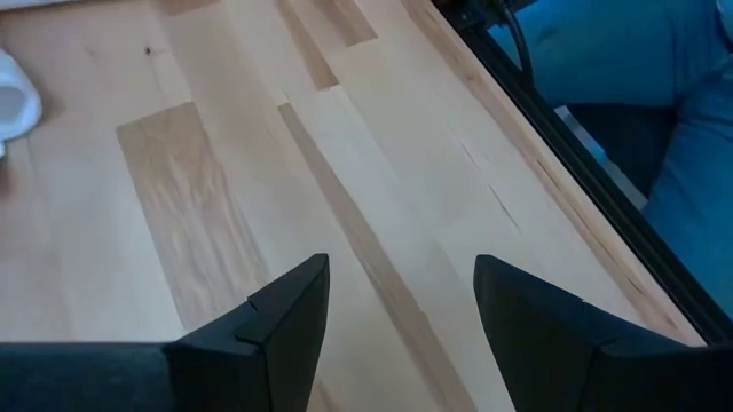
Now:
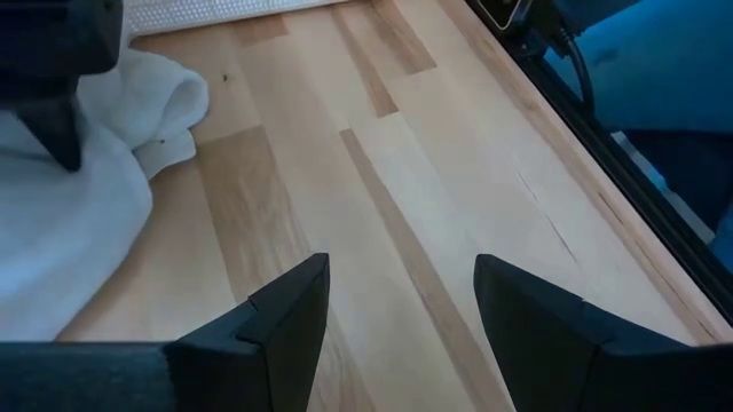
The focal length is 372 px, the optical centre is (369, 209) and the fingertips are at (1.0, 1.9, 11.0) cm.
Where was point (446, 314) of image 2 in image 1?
[396, 294]
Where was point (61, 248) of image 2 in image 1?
out of view
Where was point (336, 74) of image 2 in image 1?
[271, 46]
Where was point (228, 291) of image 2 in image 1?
[161, 278]
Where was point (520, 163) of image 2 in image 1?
[463, 133]
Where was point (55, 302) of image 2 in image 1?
out of view
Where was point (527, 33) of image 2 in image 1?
[466, 3]
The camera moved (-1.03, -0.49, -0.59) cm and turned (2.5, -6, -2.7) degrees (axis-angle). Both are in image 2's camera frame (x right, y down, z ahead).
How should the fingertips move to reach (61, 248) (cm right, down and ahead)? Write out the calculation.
Match in image 1: out of view, so can't triangulate
Depth ≈ 17.8 cm
Right of the camera ≈ -15.0 cm
Down from the camera ≈ 1.9 cm
From the fingertips = (right, down, depth) − fingertips = (-15.0, 1.9, 17.8) − (1.0, 1.9, 11.0) = (-16.0, 0.0, 6.8) cm
Would closing now pinch that exact spot? no
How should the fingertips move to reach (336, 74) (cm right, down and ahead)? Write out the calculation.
Match in image 1: (271, 46)
Lens distortion: small
Without the rotation = (271, 46) rotated by (-2.5, 6, 2.7) degrees = (320, 65)
Disparity in x = 320 − 336 = -16 px
Pixels from centre = 320 − 369 = -49 px
Depth = (focal length × move right − pixels from centre × move ahead) ÷ disparity = (372 × (-1.03) − (-49) × (-0.59)) ÷ (-16) = (-383.16 − 28.91) ÷ (-16) = -412.07 ÷ (-16) = 25.8 cm
Right of the camera = (x − centre x) × depth ÷ focal length = (336 − 369) × 25.8 ÷ 372 = -2.3 cm
Down from the camera = (y − centre y) × depth ÷ focal length = (74 − 209) × 25.8 ÷ 372 = -9.4 cm
From the fingertips = (right, down, depth) − fingertips = (-2.3, -9.4, 25.8) − (1.0, 1.9, 11.0) = (-3.3, -11.3, 14.8) cm
Would closing now pinch that exact spot? no
